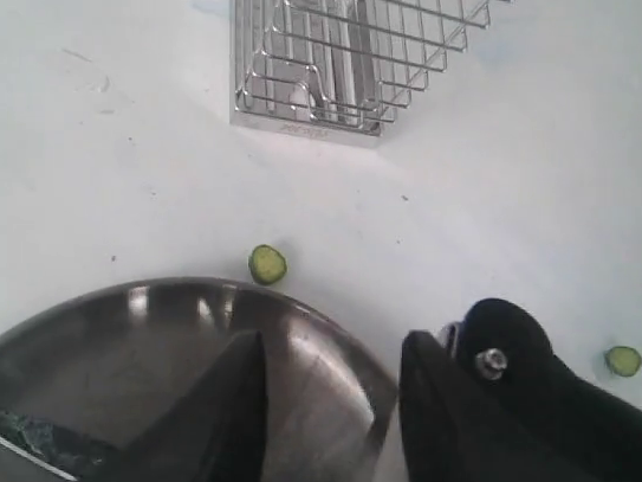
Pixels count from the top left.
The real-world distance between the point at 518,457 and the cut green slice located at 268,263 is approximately 9.7 in.
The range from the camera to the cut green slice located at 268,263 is 12.4 in.
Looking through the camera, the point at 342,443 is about 11.8 in away.
